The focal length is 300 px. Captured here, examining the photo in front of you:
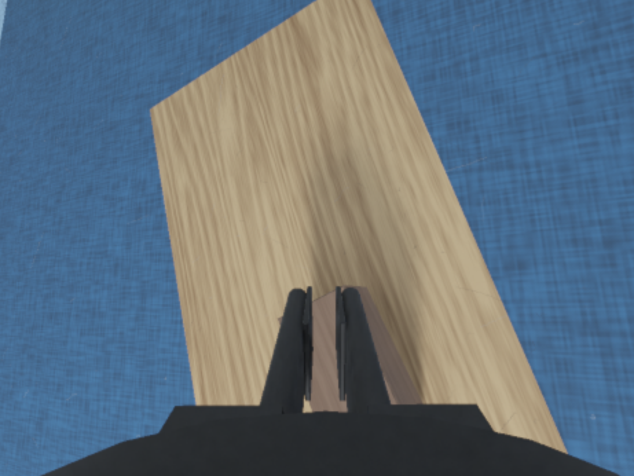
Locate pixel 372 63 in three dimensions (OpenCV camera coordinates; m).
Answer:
(0.051, -0.160, 0.282)

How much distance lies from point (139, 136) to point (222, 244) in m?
0.202

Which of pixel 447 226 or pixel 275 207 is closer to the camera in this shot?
pixel 447 226

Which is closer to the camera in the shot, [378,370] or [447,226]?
[378,370]

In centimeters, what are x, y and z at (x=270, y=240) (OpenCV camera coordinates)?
(-4.5, 0.2, 29.1)

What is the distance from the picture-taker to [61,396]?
36.5cm

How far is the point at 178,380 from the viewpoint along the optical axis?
12.01 inches

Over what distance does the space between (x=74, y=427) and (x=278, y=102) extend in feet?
1.423

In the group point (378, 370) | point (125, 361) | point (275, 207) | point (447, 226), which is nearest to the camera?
point (378, 370)

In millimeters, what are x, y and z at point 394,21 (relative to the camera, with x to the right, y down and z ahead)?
(71, -199, 282)

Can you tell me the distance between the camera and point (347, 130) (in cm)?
28.0

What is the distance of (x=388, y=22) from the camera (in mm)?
284

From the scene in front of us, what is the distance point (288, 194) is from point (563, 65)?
0.237 m

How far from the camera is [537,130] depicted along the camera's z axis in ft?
0.730

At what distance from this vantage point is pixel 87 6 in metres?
0.490

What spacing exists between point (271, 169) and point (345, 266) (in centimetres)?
12.5

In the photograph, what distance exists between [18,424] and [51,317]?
141 mm

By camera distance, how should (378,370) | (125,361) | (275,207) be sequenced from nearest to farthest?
(378,370) → (275,207) → (125,361)

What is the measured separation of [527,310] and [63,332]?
1.650 ft

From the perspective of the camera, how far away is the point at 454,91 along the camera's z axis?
250 millimetres

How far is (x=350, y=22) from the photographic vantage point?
29.8 centimetres

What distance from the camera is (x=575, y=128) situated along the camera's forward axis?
0.214 m
